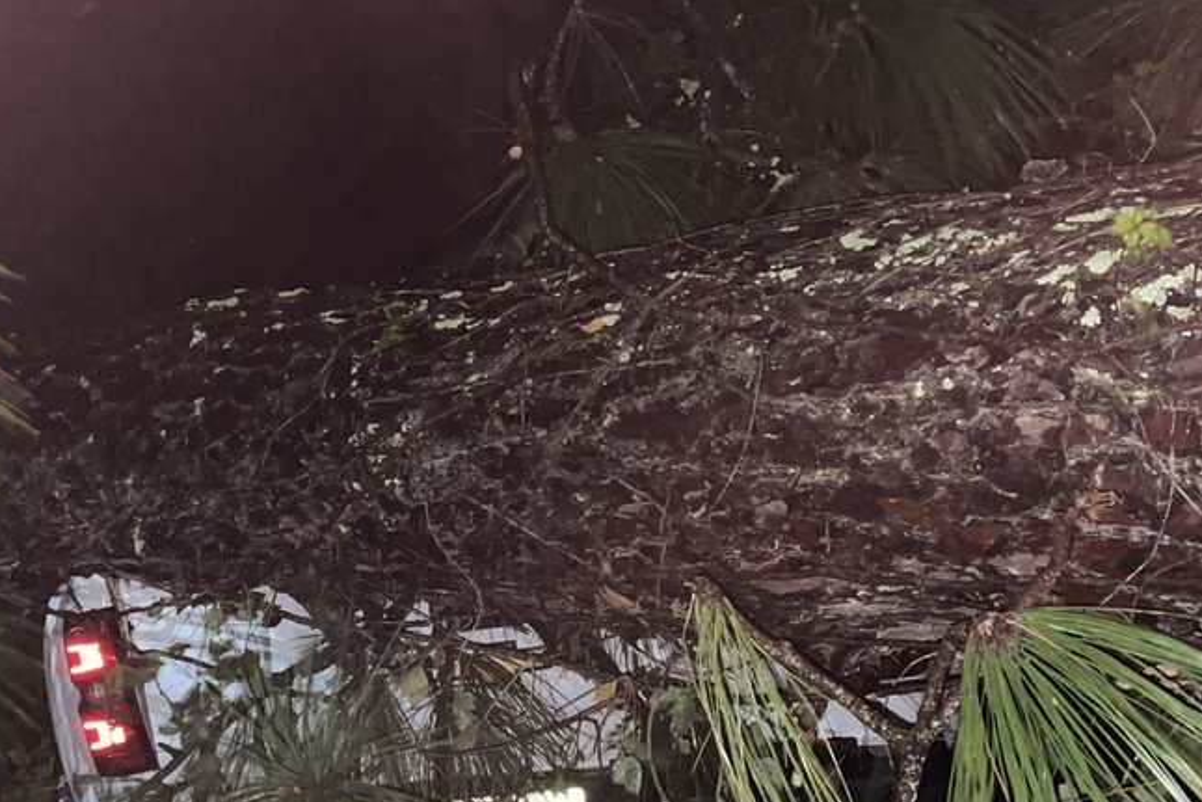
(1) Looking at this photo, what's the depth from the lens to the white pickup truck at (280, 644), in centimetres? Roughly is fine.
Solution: 338 centimetres.
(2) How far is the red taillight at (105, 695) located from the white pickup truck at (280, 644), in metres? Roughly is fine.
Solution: 0.48 metres.
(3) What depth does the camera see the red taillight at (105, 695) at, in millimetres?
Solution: 3550 millimetres.
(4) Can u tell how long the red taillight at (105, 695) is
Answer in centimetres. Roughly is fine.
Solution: 40 centimetres.
